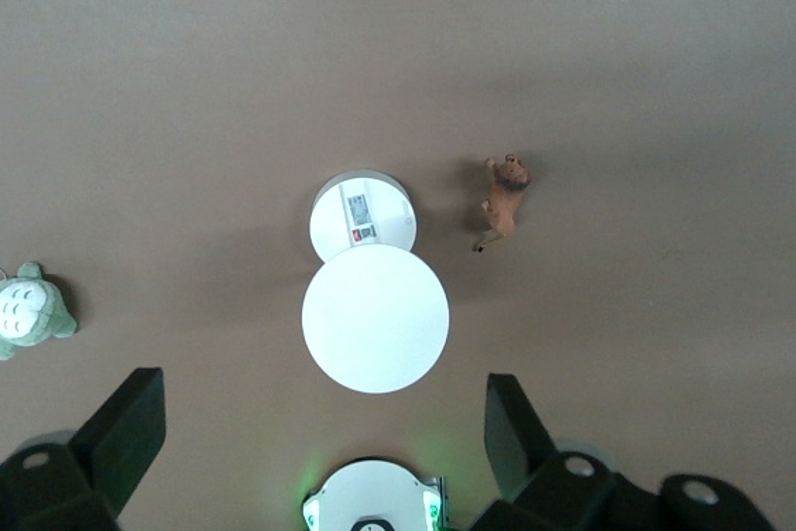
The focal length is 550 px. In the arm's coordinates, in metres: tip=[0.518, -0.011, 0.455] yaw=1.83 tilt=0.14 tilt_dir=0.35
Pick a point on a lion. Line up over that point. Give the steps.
Lion: pixel (505, 198)
Where the gripper would land: (345, 160)
Error right in the picture ≈ 0.169 m
Error up in the picture ≈ -0.035 m
Picture right, in the arm's axes = (cos(yaw), sin(yaw)) = (cos(1.83), sin(1.83)) = (-0.256, 0.967)
Picture up, in the arm's axes = (-sin(yaw), cos(yaw)) = (-0.967, -0.256)
Move = error right × picture right + error up × picture up = 0.169 × (-0.256, 0.967) + (-0.035) × (-0.967, -0.256) = (-0.009, 0.172) m
Target = tip + move = (0.518, -0.011) + (-0.009, 0.172) = (0.509, 0.161) m
Length of the move = √((-0.009)² + 0.172²) = 0.172 m
Lined up before the move (within 0.02 m)? 0.172 ≥ 0.02, so no
